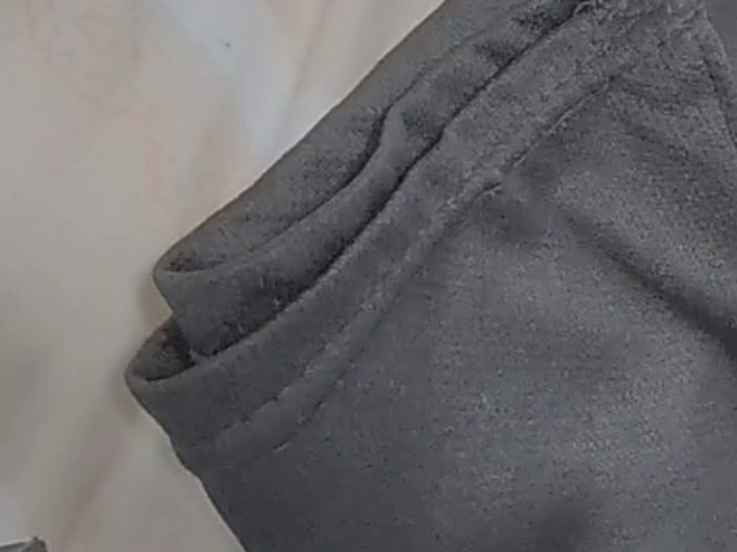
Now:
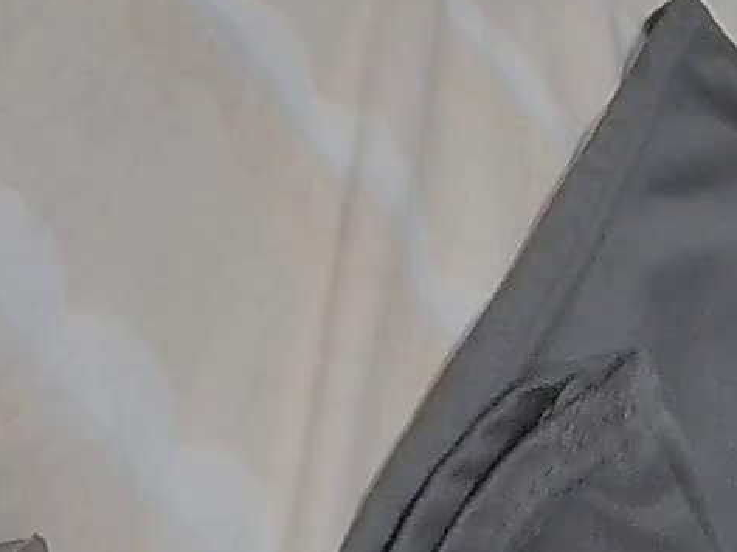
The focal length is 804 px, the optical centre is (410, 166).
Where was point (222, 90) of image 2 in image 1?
out of view
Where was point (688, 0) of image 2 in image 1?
out of view
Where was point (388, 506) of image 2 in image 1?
[407, 65]
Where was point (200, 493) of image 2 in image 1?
[212, 12]
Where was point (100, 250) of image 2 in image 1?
out of view
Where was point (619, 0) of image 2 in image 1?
out of view
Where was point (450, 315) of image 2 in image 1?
out of view
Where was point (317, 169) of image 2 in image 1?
out of view
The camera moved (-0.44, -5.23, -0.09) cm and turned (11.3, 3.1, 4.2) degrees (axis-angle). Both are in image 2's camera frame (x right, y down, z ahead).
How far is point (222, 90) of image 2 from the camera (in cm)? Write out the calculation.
In image 1: out of view, so can't triangulate
Depth: about 16.9 cm
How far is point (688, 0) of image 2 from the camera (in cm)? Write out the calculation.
In image 1: out of view, so can't triangulate
Depth: about 30.2 cm
